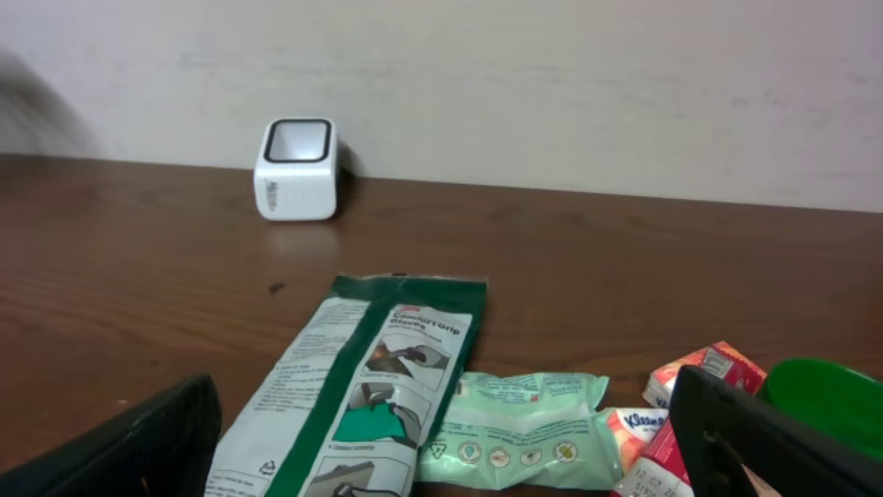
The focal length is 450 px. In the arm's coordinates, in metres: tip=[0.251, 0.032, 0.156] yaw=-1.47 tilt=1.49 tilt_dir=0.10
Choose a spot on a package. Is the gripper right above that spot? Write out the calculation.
Package: pixel (329, 432)
Going straight down, the gripper lands: below the picture
Gap right in the picture ~ -0.060 m
Gap up in the picture ~ 0.102 m
Picture right, in the arm's axes = (cos(yaw), sin(yaw)) = (cos(-1.47), sin(-1.47)) = (0.101, -0.995)
Picture up, in the arm's axes = (-sin(yaw), cos(yaw)) = (0.995, 0.101)
Move = gap right * picture right + gap up * picture up = -0.060 * (0.101, -0.995) + 0.102 * (0.995, 0.101) = (0.095, 0.070) m
Target = tip + move = (0.251, 0.032) + (0.095, 0.070) = (0.346, 0.102) m
Length of the move = sqrt(0.095**2 + 0.070**2) = 0.118 m
Lined up (within 0.02 m)? 0.118 >= 0.02, so no
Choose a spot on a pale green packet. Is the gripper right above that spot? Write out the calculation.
Pale green packet: pixel (519, 436)
Going straight down, the gripper lands: below the picture
Gap right in the picture ~ 0.048 m
Gap up in the picture ~ 0.107 m
Picture right, in the arm's axes = (cos(yaw), sin(yaw)) = (cos(-1.47), sin(-1.47)) = (0.101, -0.995)
Picture up, in the arm's axes = (-sin(yaw), cos(yaw)) = (0.995, 0.101)
Move = gap right * picture right + gap up * picture up = 0.048 * (0.101, -0.995) + 0.107 * (0.995, 0.101) = (0.111, -0.037) m
Target = tip + move = (0.251, 0.032) + (0.111, -0.037) = (0.362, -0.005) m
Length of the move = sqrt(0.111**2 + (-0.037)**2) = 0.117 m
Lined up (within 0.02 m)? 0.117 >= 0.02, so no
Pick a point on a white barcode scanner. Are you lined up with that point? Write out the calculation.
White barcode scanner: pixel (295, 167)
Going straight down, the gripper lands: below the picture
Gap right in the picture ~ -0.156 m
Gap up in the picture ~ 0.403 m
Picture right, in the arm's axes = (cos(yaw), sin(yaw)) = (cos(-1.47), sin(-1.47)) = (0.101, -0.995)
Picture up, in the arm's axes = (-sin(yaw), cos(yaw)) = (0.995, 0.101)
Move = gap right * picture right + gap up * picture up = -0.156 * (0.101, -0.995) + 0.403 * (0.995, 0.101) = (0.385, 0.196) m
Target = tip + move = (0.251, 0.032) + (0.385, 0.196) = (0.636, 0.228) m
Length of the move = sqrt(0.385**2 + 0.196**2) = 0.432 m
Lined up (within 0.02 m)? 0.432 >= 0.02, so no
